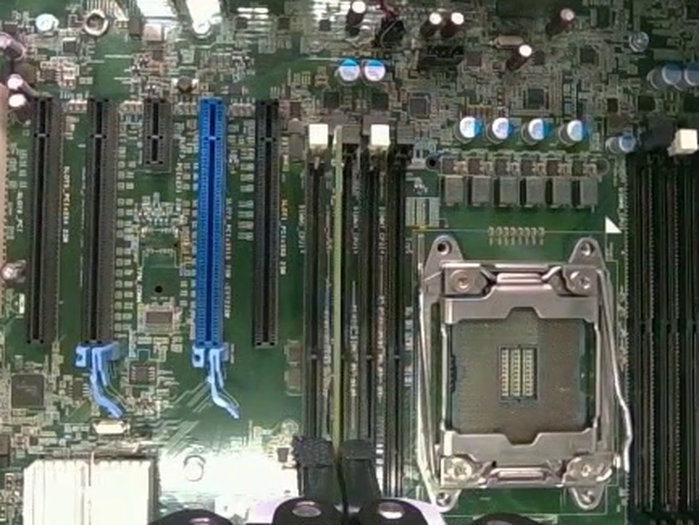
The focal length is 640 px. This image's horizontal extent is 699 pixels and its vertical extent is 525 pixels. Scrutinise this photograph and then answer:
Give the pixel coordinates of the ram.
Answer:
(338,310)

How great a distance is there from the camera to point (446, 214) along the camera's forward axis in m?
0.248

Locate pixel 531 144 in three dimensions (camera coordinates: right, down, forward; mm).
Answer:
(71, -46, 251)

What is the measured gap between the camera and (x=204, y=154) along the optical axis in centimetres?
22.9

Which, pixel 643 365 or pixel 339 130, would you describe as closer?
pixel 339 130

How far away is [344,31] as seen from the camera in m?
0.242

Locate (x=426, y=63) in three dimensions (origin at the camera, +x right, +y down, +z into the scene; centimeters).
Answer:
(3.0, -7.7, 24.4)

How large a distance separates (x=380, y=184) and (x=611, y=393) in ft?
0.394

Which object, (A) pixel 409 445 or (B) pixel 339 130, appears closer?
(B) pixel 339 130

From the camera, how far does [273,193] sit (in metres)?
0.236

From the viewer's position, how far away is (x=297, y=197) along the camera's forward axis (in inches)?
9.51

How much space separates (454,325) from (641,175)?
0.094 metres

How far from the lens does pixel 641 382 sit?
0.835 feet

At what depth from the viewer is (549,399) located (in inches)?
9.89

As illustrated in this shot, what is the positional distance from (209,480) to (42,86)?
0.161 meters

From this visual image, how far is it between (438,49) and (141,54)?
0.113 m

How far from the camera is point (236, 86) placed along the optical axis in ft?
0.780

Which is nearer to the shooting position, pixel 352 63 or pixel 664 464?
pixel 352 63
